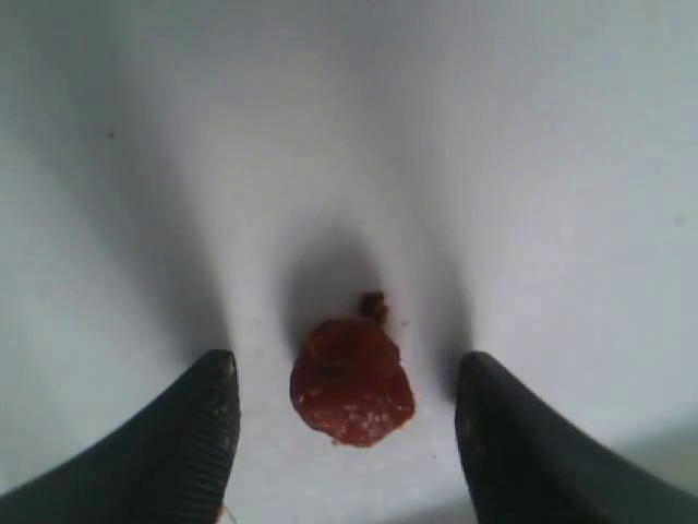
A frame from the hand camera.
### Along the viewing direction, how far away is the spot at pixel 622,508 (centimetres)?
Its depth is about 6.4 cm.

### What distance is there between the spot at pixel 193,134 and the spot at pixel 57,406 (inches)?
Looks like 2.8 in.

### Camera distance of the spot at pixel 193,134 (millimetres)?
About 118 mm from the camera.

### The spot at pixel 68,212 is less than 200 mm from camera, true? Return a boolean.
true

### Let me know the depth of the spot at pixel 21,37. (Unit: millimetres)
Around 114 mm.

